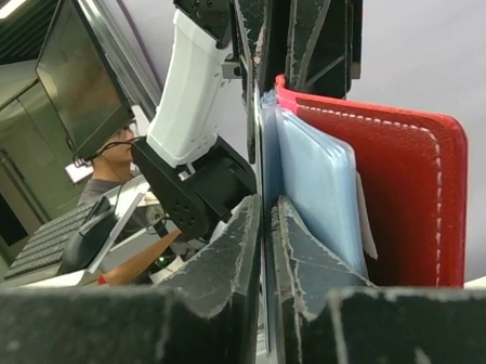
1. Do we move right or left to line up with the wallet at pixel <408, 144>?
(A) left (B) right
(B) right
